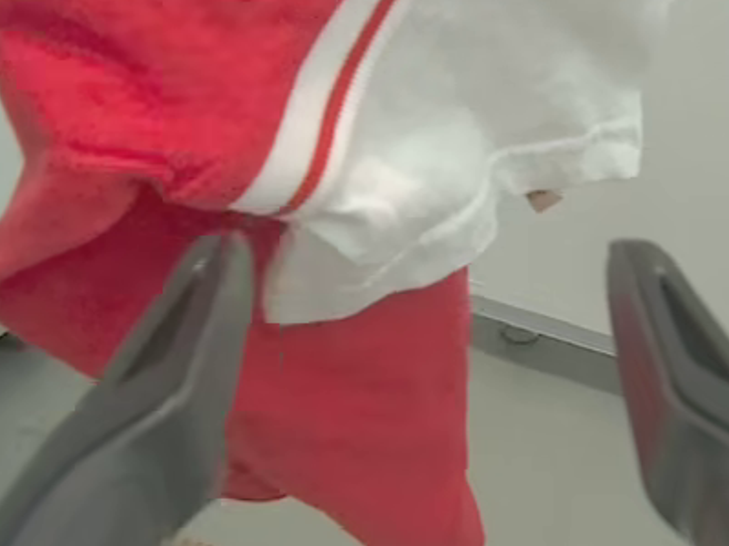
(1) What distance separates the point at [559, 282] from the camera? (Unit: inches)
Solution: 29.2 inches
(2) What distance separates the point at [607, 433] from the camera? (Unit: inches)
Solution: 30.4 inches
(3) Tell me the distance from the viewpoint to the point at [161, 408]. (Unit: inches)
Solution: 3.3 inches
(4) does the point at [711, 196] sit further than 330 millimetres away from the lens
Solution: yes
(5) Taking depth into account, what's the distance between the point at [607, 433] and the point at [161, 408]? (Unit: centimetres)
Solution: 73.4 centimetres
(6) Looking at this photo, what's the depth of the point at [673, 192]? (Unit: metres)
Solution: 0.651 metres
